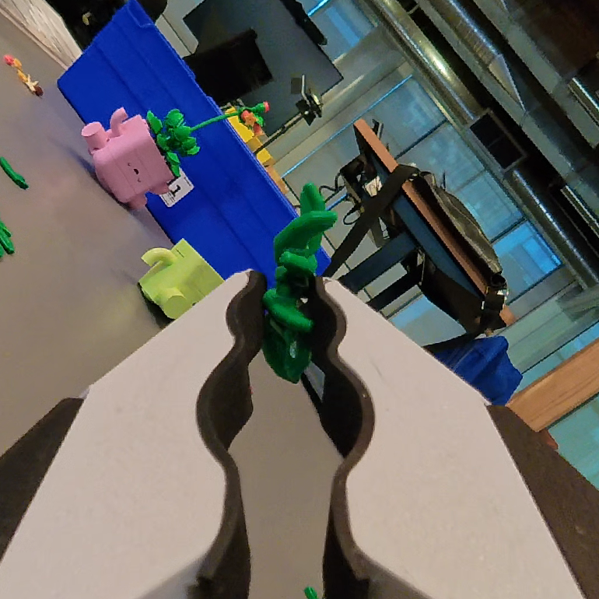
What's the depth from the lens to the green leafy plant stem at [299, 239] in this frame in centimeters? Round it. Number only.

14

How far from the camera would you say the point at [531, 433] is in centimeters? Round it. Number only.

9

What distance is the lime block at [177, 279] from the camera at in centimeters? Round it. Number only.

39

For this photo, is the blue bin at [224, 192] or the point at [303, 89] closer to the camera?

blue bin at [224, 192]

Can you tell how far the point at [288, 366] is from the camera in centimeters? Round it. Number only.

14

